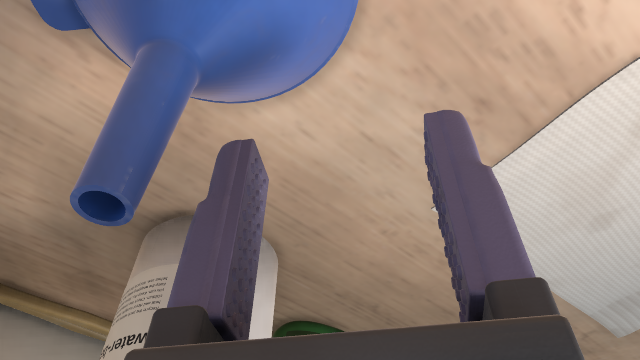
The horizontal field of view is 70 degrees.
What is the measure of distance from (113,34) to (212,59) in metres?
0.03

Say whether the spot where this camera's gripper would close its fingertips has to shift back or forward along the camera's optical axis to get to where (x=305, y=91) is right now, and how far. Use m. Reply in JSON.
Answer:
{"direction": "forward", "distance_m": 0.088}

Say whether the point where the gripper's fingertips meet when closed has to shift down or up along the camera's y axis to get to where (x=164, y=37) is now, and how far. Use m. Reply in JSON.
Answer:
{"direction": "up", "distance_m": 0.029}

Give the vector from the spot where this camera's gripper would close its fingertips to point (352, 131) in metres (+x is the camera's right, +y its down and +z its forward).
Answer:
(0.011, -0.016, 0.104)

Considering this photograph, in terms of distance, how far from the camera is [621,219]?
0.28m

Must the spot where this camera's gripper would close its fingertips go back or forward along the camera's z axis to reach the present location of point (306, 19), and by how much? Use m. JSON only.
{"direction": "forward", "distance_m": 0.029}

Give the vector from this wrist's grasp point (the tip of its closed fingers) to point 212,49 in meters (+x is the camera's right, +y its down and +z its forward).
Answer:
(-0.036, -0.028, -0.001)

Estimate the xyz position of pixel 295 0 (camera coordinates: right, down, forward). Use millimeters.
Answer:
(-8, -59, 149)

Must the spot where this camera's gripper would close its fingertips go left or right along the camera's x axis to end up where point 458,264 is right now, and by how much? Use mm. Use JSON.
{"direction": "right", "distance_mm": 22}

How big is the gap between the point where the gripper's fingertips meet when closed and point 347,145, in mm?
111

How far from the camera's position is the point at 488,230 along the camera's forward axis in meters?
0.09

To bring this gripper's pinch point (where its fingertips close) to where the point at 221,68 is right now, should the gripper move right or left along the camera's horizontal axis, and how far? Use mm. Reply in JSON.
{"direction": "left", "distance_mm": 35}

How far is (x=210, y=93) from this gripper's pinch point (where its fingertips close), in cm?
5.0

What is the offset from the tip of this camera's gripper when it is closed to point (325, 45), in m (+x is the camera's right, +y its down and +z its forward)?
(-0.004, -0.045, 0.053)

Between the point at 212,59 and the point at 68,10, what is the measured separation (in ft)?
0.33

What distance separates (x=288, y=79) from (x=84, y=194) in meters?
0.11

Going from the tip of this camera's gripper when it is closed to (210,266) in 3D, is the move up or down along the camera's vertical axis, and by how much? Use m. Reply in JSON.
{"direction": "down", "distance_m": 0.027}

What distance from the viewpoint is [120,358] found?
0.707ft

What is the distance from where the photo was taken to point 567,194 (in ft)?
0.86

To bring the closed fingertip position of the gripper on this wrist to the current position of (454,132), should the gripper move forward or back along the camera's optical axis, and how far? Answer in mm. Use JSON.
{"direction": "back", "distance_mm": 18}
